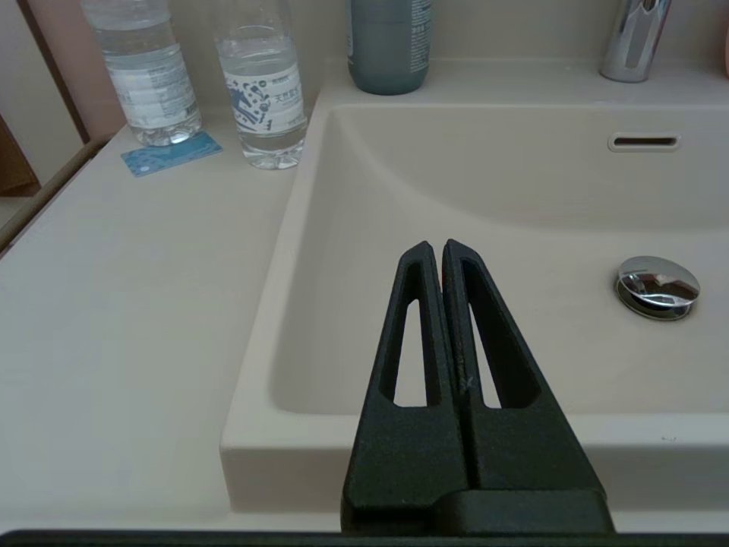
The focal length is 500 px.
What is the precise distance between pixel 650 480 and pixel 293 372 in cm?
16.2

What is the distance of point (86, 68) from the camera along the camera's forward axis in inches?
21.40

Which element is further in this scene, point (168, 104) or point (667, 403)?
point (168, 104)

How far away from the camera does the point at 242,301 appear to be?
33.1 cm

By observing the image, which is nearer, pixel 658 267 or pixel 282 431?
pixel 282 431

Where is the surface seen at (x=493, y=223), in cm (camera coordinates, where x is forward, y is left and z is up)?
(46.9, -12.5, 4.8)

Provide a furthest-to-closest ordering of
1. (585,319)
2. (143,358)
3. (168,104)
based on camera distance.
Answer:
(168,104) > (585,319) > (143,358)

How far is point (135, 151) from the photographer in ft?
1.58

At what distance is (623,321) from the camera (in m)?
0.39

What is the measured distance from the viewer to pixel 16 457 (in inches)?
10.18

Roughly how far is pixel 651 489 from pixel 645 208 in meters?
0.33

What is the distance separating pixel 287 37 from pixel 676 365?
395mm

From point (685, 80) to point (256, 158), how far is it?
412mm

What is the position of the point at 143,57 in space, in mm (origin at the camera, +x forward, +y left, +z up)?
(438, 190, 187)

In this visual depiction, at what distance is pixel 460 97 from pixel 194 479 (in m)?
0.37

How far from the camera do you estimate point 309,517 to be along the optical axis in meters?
0.22

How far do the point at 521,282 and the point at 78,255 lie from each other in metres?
0.35

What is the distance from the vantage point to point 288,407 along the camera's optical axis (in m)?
0.22

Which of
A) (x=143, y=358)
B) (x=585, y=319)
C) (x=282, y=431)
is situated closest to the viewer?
(x=282, y=431)

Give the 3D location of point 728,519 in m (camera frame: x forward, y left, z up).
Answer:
(0.204, -0.161, -0.109)

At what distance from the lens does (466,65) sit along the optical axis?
49.0 centimetres

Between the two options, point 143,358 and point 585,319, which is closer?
point 143,358

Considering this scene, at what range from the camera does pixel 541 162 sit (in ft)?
1.46
